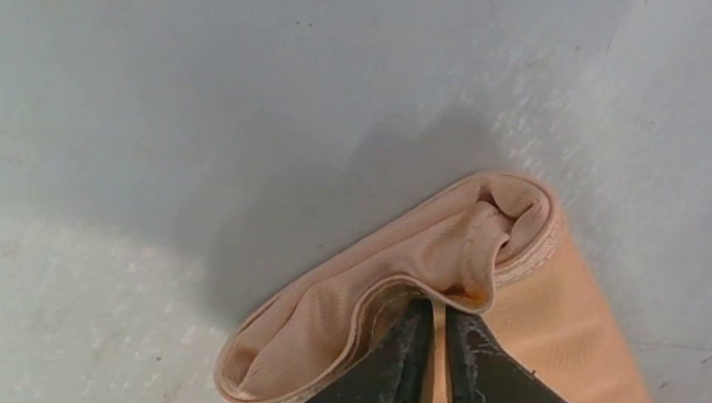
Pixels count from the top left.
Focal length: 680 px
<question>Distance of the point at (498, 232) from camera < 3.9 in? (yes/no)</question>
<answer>No</answer>
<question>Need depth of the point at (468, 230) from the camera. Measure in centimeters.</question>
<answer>Close to 13.4 cm.</answer>
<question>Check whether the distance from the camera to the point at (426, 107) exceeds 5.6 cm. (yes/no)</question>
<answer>Yes</answer>
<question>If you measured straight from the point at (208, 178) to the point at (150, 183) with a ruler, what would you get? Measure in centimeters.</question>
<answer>My estimate is 0.9 cm.</answer>
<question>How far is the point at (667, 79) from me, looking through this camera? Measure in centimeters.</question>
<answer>Close to 14.1 cm.</answer>
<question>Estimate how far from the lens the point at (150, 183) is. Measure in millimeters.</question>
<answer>The camera is 116 mm from the point at (150, 183).</answer>
